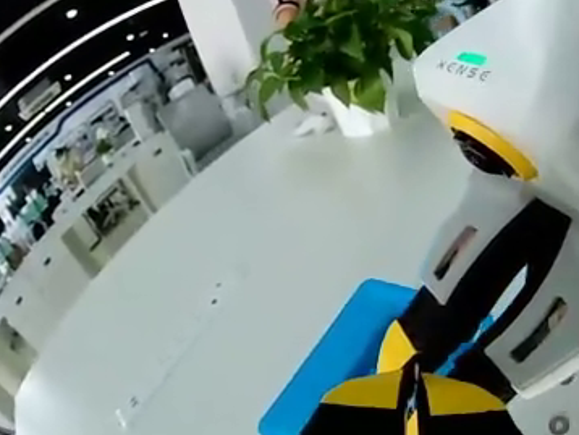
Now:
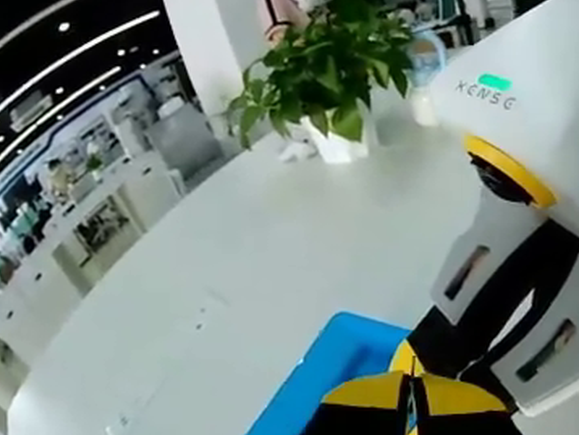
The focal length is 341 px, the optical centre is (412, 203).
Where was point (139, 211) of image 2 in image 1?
[150, 192]
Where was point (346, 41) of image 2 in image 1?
[370, 11]
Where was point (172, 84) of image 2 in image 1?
[181, 68]
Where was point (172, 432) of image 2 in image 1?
[185, 412]
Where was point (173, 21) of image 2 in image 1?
[183, 5]
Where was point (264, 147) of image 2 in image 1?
[282, 121]
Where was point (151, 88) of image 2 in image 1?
[160, 72]
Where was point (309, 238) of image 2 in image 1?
[330, 209]
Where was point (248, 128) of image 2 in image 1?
[266, 101]
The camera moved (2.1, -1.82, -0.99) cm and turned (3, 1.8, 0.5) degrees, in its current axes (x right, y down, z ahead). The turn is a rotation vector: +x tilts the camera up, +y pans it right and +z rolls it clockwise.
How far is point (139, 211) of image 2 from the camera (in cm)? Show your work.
In image 1: (150, 192)
Lens distortion: too large to triangulate
Estimated depth ≈ 197.9 cm
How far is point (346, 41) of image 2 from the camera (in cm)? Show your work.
In image 1: (370, 11)
Lens distortion: too large to triangulate
Estimated depth ≈ 55.1 cm
